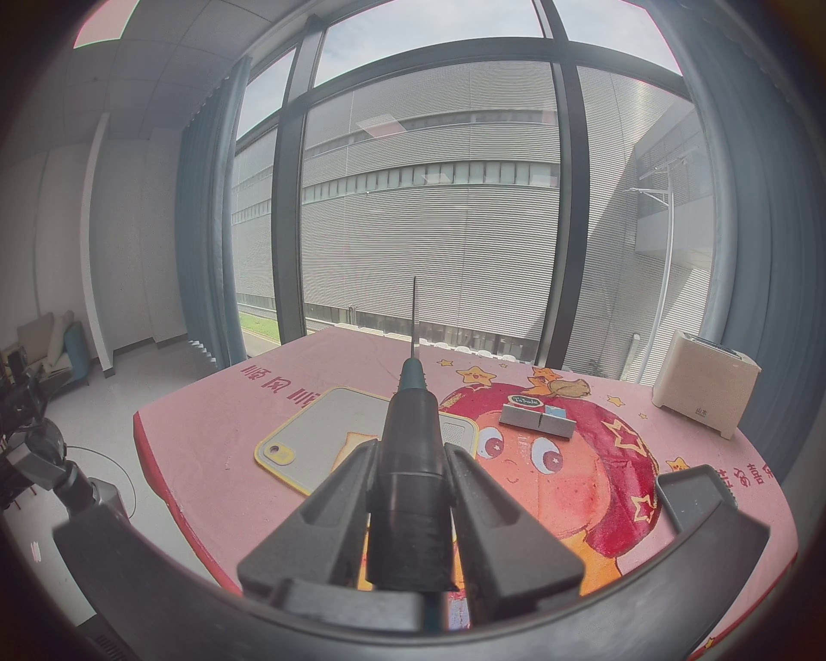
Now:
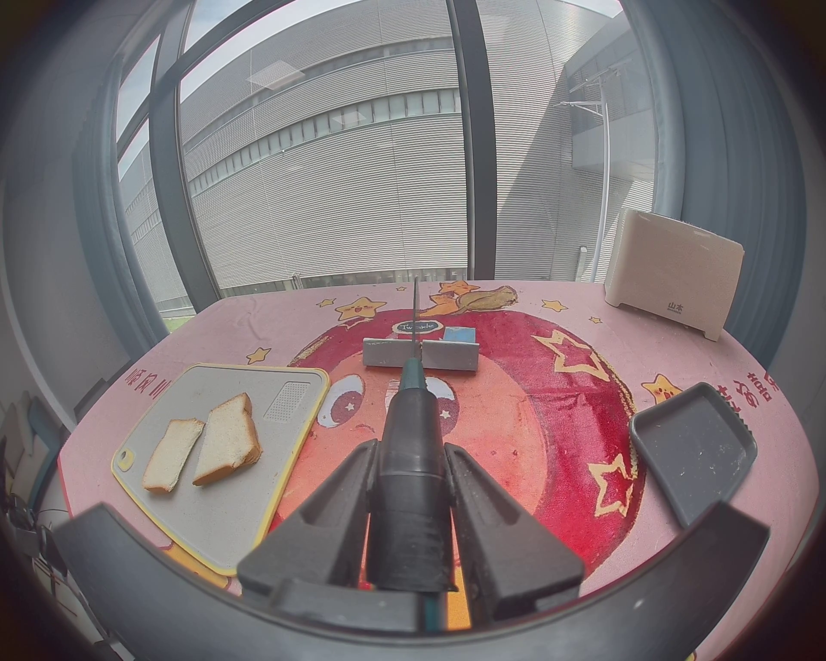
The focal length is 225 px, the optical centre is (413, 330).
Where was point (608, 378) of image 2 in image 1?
[646, 455]
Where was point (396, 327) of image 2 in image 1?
[511, 398]
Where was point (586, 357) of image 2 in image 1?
[634, 440]
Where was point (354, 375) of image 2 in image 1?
[493, 427]
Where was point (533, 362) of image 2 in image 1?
[602, 438]
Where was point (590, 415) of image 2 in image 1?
[633, 472]
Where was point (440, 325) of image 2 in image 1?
[541, 403]
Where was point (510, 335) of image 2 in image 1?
[587, 418]
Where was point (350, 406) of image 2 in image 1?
[497, 447]
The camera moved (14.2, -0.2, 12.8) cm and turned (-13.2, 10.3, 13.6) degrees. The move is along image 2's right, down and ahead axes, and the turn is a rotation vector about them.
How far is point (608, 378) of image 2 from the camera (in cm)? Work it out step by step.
Same point in image 1: (646, 455)
Lens distortion: too large to triangulate
Depth ≈ 18.0 cm
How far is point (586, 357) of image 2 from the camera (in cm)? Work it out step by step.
Same point in image 1: (634, 440)
Lens distortion: too large to triangulate
Depth ≈ 21.1 cm
